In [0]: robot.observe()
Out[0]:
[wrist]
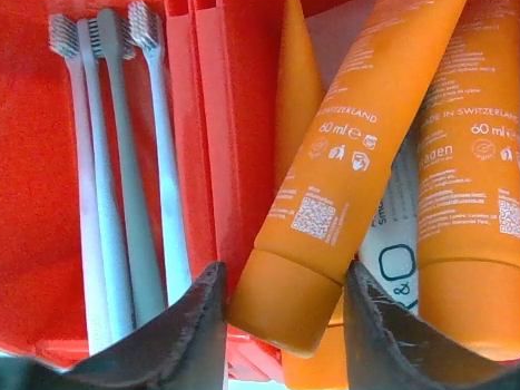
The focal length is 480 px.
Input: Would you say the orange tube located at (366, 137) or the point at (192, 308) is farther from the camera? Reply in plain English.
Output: The orange tube located at (366, 137), I'd say.
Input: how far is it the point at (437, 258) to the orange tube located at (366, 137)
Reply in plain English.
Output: 0.038 m or so.
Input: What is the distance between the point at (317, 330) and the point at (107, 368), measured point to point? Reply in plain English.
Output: It's about 0.066 m.
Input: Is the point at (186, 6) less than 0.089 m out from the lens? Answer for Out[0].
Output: No
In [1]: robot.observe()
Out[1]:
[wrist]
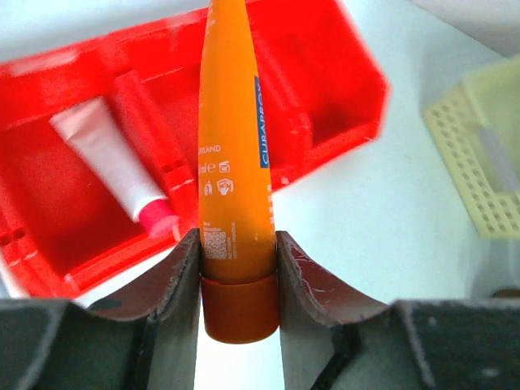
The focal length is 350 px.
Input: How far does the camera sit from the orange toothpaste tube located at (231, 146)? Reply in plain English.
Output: The depth is 0.121 m.
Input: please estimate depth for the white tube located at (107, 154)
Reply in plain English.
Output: Its depth is about 0.294 m.
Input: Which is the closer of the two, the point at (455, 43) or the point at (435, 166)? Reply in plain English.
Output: Should be the point at (435, 166).
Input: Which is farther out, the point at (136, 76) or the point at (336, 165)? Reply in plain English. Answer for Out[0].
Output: I think the point at (136, 76).
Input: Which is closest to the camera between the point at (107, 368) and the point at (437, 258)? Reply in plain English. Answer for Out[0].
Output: The point at (107, 368) is in front.
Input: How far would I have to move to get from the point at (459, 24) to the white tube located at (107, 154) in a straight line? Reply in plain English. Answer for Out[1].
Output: Roughly 0.565 m.
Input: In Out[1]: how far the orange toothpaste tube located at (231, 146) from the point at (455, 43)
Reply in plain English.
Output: Best guess: 0.570 m.
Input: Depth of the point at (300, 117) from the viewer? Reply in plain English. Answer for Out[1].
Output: About 0.321 m from the camera.
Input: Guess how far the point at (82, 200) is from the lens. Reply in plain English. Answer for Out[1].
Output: About 0.314 m from the camera.
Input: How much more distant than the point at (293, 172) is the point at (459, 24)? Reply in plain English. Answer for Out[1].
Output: By about 0.204 m.
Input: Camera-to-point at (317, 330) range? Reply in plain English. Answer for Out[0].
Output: That's 0.125 m.
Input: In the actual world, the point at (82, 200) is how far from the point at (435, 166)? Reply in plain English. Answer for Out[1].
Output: About 0.429 m.
